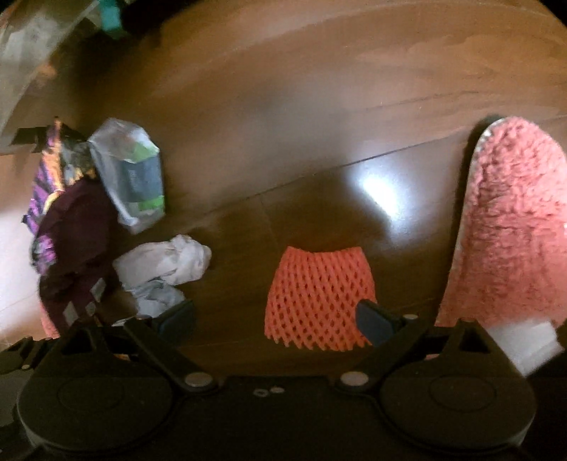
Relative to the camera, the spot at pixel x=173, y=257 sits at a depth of 23.9 cm.
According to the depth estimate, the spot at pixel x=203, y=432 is 3.9 cm from the camera.
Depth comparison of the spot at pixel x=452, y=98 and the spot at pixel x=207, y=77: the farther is the spot at pixel x=207, y=77.
